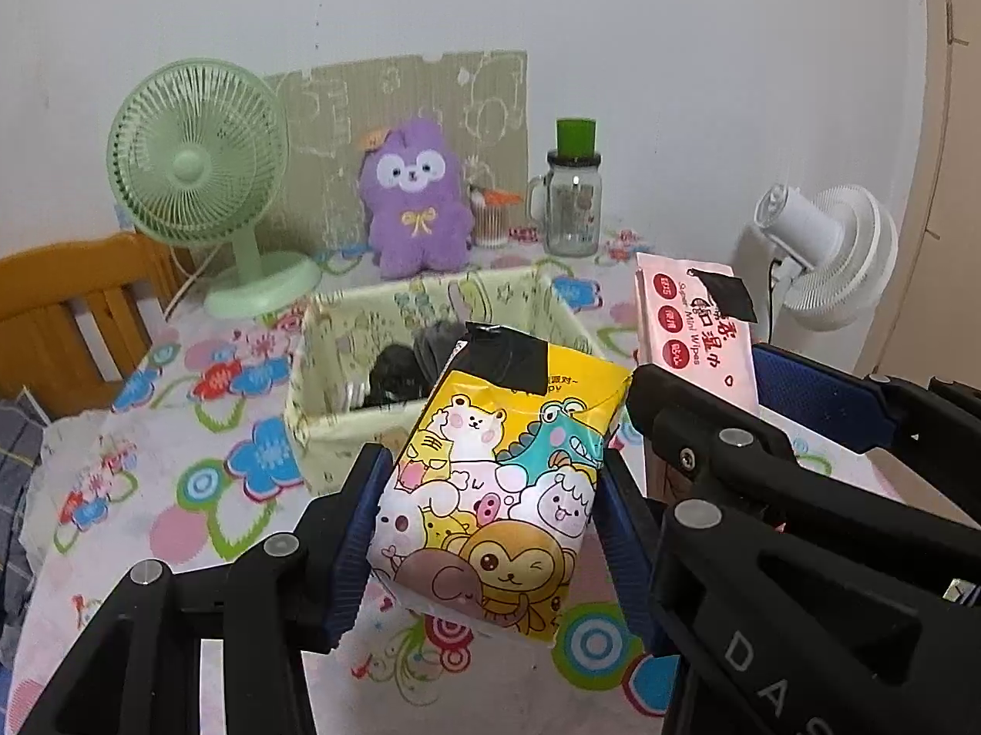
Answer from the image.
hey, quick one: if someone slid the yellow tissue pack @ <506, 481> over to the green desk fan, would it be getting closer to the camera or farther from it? farther
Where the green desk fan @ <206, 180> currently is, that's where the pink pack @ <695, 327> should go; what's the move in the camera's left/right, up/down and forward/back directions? 13.8 inches left, 6.1 inches up, 10.9 inches forward
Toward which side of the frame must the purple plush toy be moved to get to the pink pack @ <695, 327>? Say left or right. right
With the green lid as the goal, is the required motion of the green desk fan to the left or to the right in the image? right
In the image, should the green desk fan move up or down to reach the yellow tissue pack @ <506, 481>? down
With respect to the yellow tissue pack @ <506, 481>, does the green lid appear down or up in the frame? up
